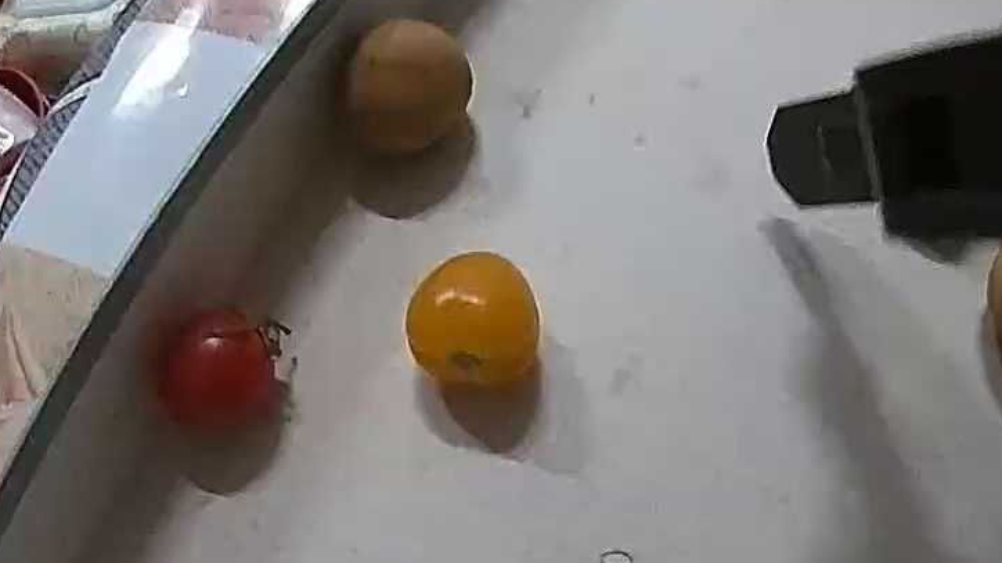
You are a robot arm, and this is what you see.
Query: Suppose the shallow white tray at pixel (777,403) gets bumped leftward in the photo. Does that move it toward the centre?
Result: Yes
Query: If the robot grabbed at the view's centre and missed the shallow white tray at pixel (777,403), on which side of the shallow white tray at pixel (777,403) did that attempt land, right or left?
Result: Left
